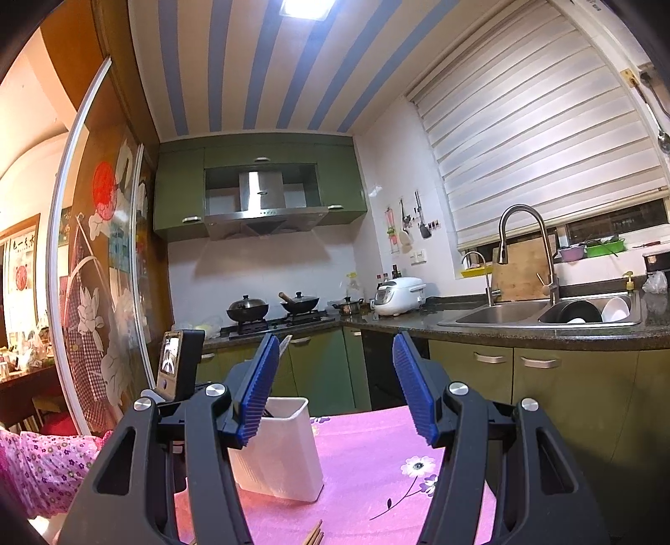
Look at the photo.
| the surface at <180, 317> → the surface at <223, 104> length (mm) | 1717 |
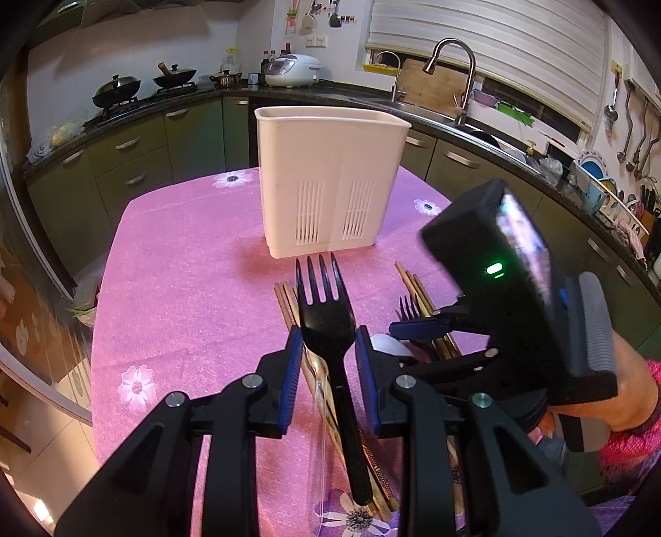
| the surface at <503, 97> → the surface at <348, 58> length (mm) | 945 |
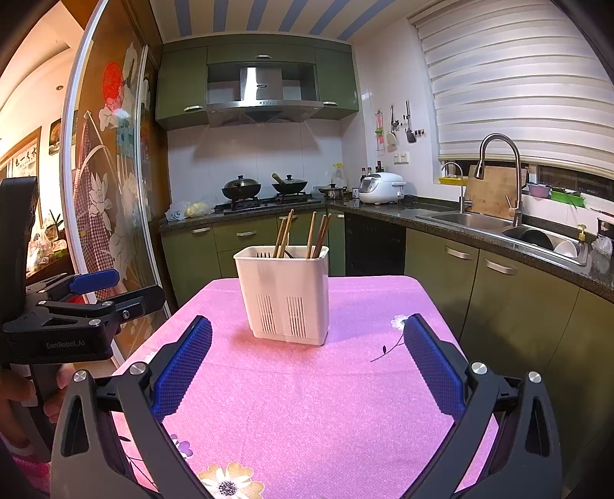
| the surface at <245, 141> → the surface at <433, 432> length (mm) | 2302 |
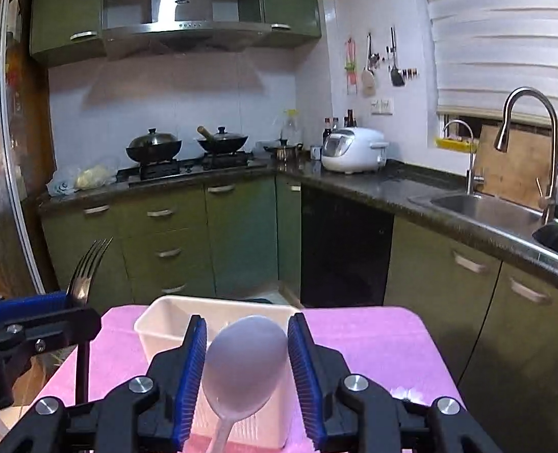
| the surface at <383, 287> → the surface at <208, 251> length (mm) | 987 |
